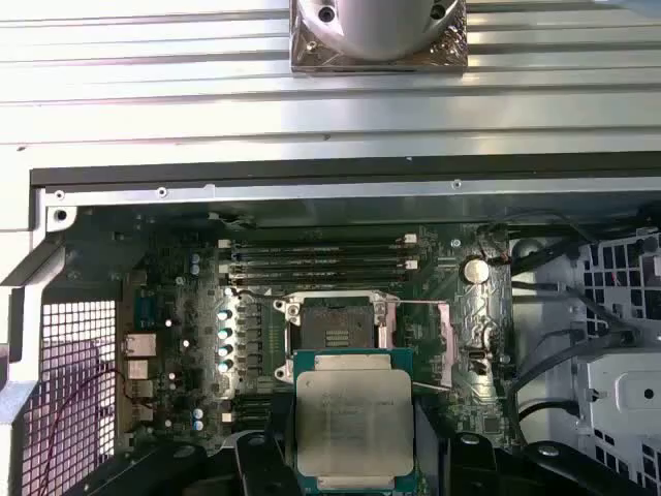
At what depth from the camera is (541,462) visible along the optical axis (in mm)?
101

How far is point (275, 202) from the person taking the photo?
0.195m

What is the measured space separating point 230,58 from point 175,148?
97mm

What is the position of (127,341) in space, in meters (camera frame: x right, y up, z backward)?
(-0.150, -0.067, -0.306)

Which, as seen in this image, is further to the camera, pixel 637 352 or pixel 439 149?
pixel 439 149

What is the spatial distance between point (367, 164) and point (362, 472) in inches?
5.05

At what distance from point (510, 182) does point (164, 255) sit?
26.9 cm

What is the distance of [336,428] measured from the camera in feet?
0.494

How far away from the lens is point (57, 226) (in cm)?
19.5

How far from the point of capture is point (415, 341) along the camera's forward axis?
33.0cm

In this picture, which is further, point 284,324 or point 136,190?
point 284,324

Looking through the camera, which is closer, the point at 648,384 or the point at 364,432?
the point at 364,432

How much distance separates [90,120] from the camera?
367 mm

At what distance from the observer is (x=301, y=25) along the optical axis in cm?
36.7

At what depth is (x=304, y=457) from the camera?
15.1cm

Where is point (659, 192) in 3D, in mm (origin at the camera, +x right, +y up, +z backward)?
(157, 28, -192)

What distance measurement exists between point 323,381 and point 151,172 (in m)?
0.125

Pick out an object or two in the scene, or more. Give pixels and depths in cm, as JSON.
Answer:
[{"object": "cpu", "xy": [353, 422], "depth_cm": 15.0}]
